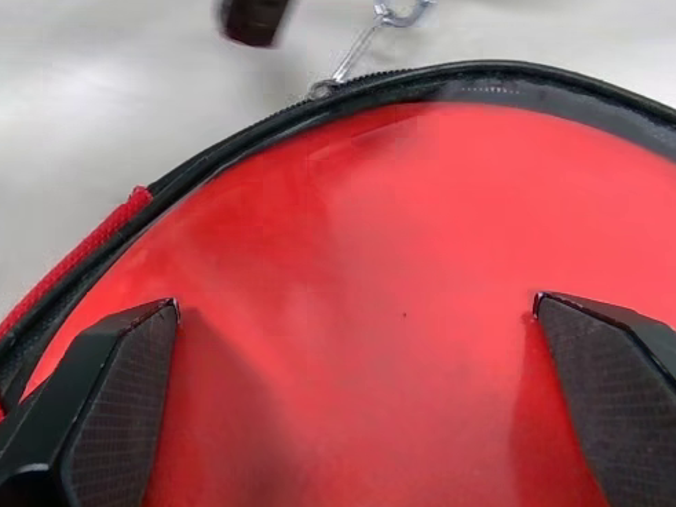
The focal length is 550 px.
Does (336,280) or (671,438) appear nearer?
(671,438)

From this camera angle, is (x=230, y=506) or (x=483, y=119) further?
(x=483, y=119)

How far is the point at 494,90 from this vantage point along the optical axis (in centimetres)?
13.7

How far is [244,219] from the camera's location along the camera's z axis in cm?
11.5

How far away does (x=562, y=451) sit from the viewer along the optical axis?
0.306 feet

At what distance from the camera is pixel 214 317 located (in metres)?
0.104

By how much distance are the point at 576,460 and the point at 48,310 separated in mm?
98

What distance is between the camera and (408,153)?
12.7cm

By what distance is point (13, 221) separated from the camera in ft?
0.459

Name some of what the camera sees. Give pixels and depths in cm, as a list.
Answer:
- smooth red paddle [388,352]: 10.3 cm

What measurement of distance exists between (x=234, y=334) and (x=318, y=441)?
0.083 feet

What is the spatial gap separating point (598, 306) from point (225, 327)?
2.56 inches

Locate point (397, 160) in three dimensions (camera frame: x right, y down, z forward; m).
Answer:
(0.013, -0.021, 0.126)

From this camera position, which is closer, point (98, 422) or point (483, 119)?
point (98, 422)

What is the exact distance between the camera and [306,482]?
0.089 metres

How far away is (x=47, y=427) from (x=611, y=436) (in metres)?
0.076

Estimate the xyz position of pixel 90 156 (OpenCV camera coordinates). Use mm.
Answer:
(-71, -28, 152)

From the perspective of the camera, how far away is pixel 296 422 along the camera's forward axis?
0.095 meters
